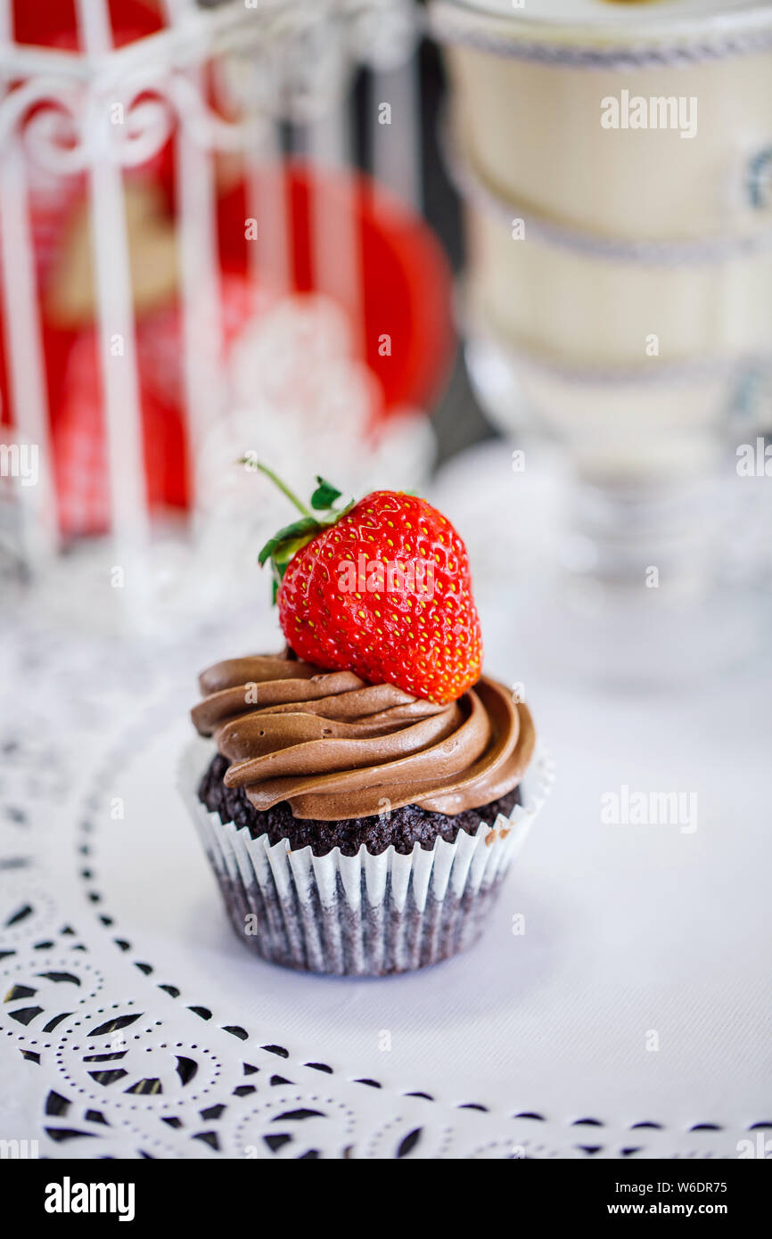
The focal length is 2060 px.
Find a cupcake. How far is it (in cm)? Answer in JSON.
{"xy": [363, 751], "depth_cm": 38.4}
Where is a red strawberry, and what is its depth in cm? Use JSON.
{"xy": [378, 591], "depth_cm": 38.0}
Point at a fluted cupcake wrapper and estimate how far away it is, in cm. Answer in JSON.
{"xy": [358, 889], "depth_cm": 39.1}
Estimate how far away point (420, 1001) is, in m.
0.40
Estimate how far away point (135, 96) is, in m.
0.48
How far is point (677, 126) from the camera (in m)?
0.46
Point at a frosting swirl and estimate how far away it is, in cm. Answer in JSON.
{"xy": [357, 740], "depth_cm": 38.4}
